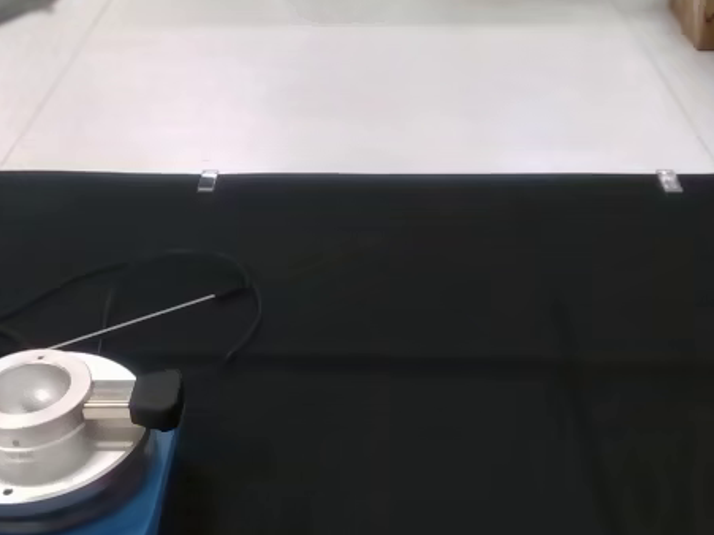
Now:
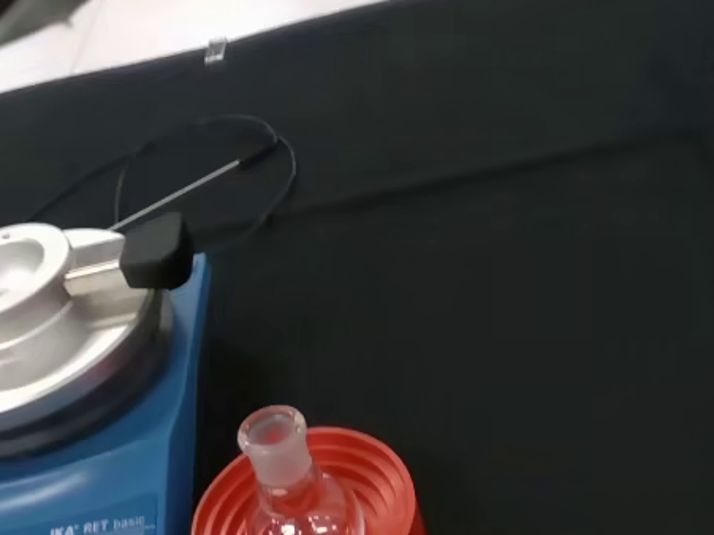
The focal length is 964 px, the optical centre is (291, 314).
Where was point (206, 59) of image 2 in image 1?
[199, 188]
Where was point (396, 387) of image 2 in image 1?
[310, 528]
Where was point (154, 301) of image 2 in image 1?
[145, 434]
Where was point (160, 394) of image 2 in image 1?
[136, 506]
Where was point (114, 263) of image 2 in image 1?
[124, 402]
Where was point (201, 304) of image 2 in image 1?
[175, 434]
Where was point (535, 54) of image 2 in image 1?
[465, 262]
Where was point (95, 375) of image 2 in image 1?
[94, 487]
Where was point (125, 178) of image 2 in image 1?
[116, 286]
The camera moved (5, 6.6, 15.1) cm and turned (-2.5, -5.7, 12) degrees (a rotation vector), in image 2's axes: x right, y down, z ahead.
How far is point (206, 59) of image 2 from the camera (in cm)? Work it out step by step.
Match in image 1: (199, 188)
Lens distortion: small
Without the rotation = (199, 188) rotated by (2.5, 5.7, -12) degrees = (266, 158)
Disparity in y = 158 - 59 = 99 px
Pixels from centre = 158 - 314 = -156 px
Depth = (focal length * move down - pixels from centre * move ahead) / disparity = (964 * 6.6 - (-156) * 15.1) / 99 = (6362.4 - (-2355.6)) / 99 = 8718 / 99 = 88.1 cm
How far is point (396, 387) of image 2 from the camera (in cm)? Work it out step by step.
Match in image 1: (310, 528)
Lens distortion: small
Without the rotation = (310, 528) rotated by (2.5, 5.7, -12) degrees = (445, 468)
Disparity in y = 468 - 387 = 81 px
Pixels from centre = 468 - 314 = 154 px
Depth = (focal length * move down - pixels from centre * move ahead) / disparity = (964 * 6.6 - 154 * 15.1) / 81 = (6362.4 - 2325.4) / 81 = 4037 / 81 = 49.8 cm
